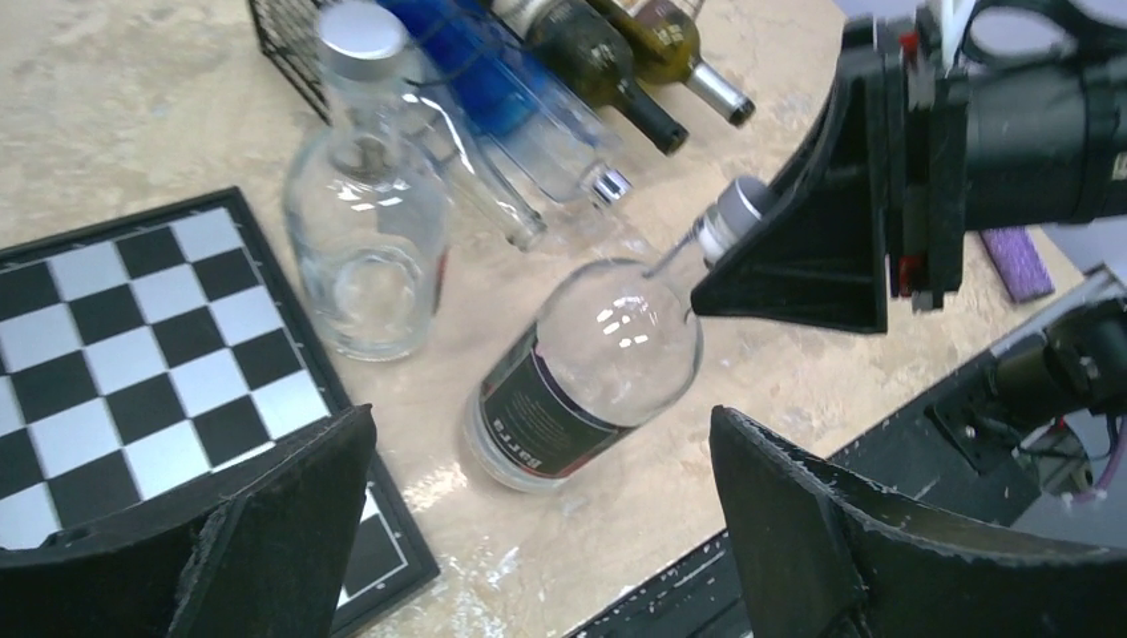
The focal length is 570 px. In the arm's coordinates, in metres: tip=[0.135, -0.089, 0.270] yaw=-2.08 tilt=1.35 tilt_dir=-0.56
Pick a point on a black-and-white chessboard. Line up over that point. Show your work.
Black-and-white chessboard: pixel (166, 371)
Going straight down, the gripper lands at: (460, 549)
Error right in the picture ≈ -0.193 m
Error up in the picture ≈ 0.094 m
Picture right, in the arm's axes = (cos(yaw), sin(yaw)) = (cos(-2.08), sin(-2.08)) = (-0.487, -0.873)
Picture up, in the arm's axes = (-sin(yaw), cos(yaw)) = (0.873, -0.487)
Move = error right * picture right + error up * picture up = -0.193 * (-0.487, -0.873) + 0.094 * (0.873, -0.487) = (0.176, 0.123) m
Target = tip + move = (0.135, -0.089) + (0.176, 0.123) = (0.311, 0.034) m
Length of the move = sqrt(0.176^2 + 0.123^2) = 0.215 m
Lined up before the move (within 0.02 m)? 0.215 >= 0.02, so no
